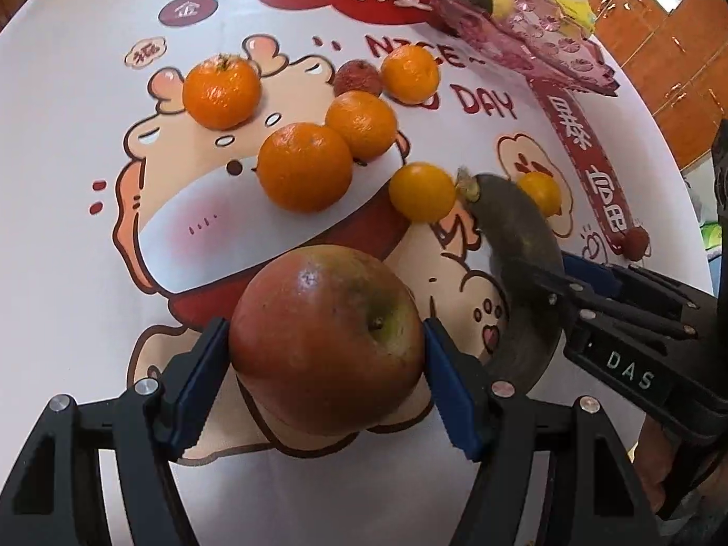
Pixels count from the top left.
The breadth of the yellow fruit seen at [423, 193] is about 35 millimeters.
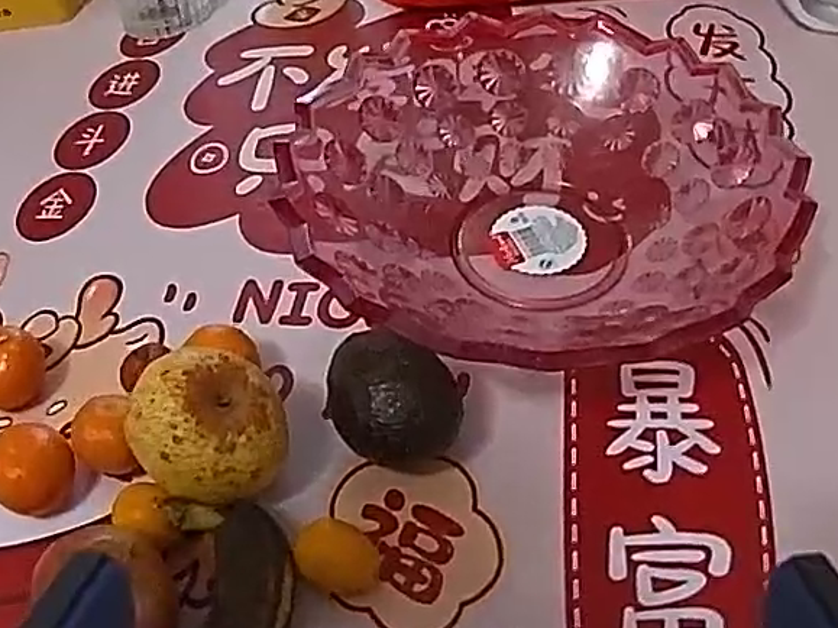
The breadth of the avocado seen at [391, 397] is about 64 millimeters.
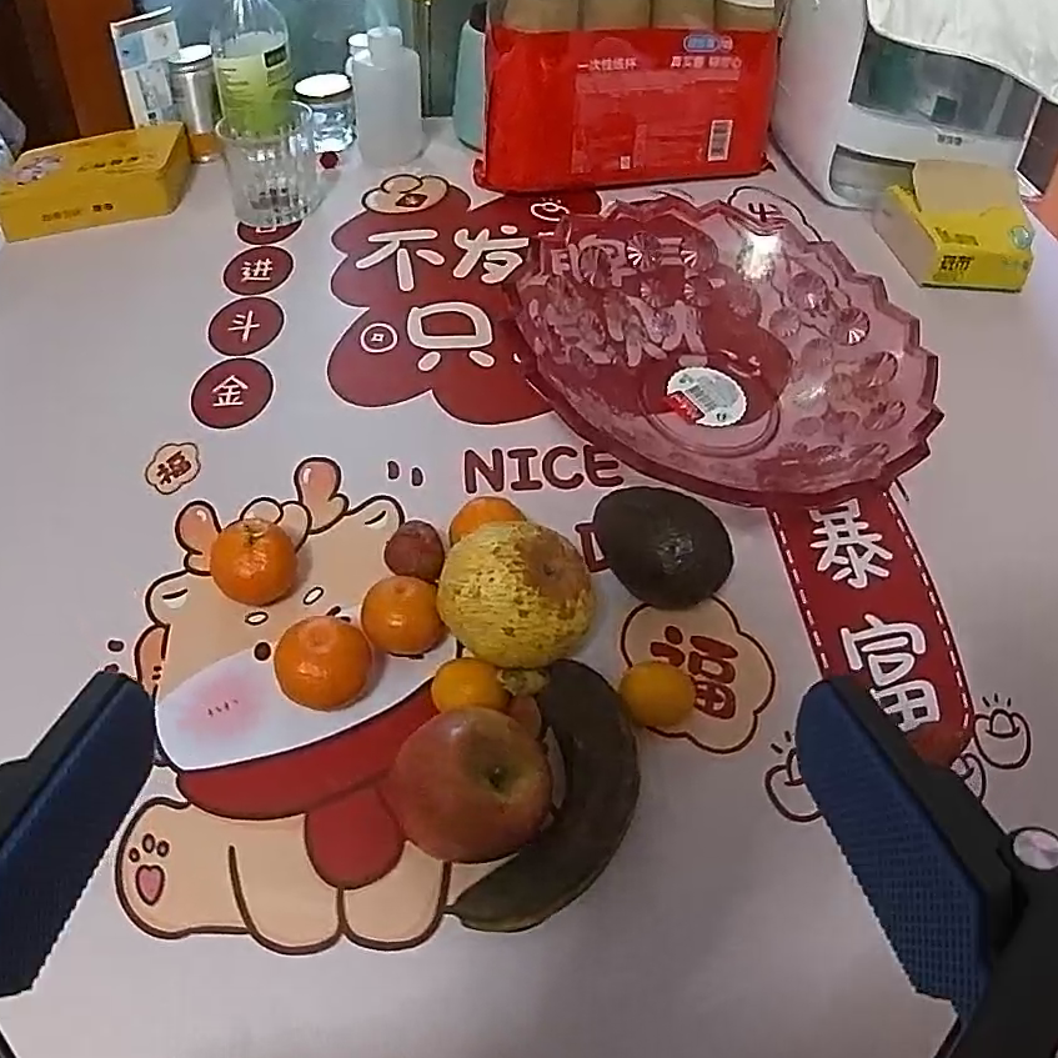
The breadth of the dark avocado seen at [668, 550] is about 67 millimeters.
